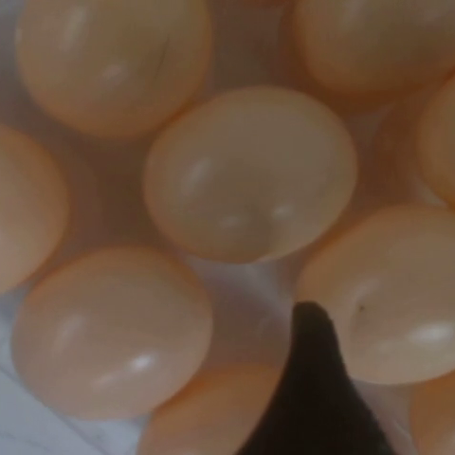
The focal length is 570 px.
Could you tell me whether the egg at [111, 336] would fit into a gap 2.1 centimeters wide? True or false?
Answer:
False.
